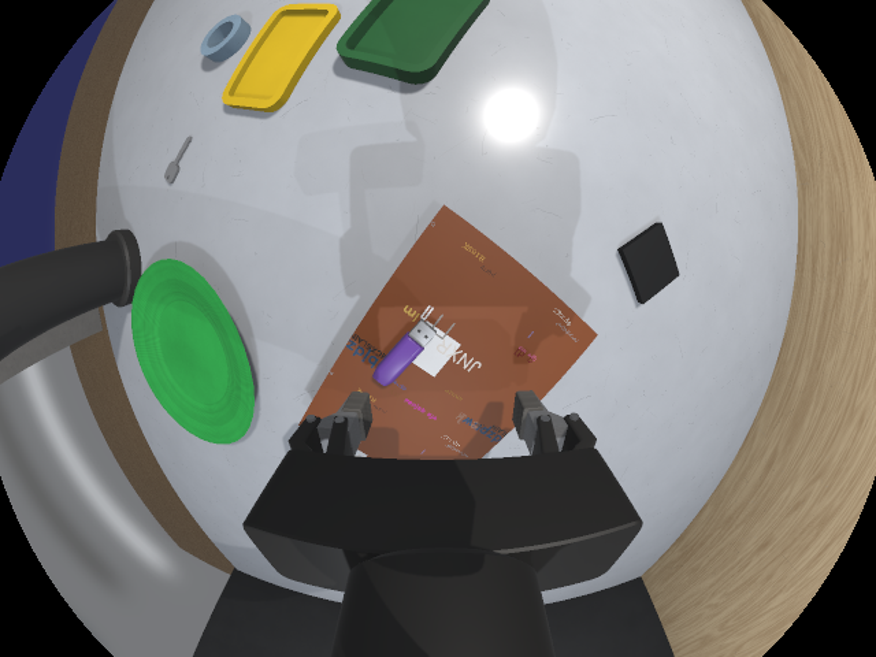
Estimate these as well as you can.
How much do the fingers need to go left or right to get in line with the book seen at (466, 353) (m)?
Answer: Right 0.015 m.
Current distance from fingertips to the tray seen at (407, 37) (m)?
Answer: 0.260 m.
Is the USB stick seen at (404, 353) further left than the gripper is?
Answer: Yes.
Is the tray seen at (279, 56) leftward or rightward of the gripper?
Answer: Left.
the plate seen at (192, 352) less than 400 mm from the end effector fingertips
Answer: Yes.
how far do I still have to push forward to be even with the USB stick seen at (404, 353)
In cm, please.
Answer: 2.2 cm.
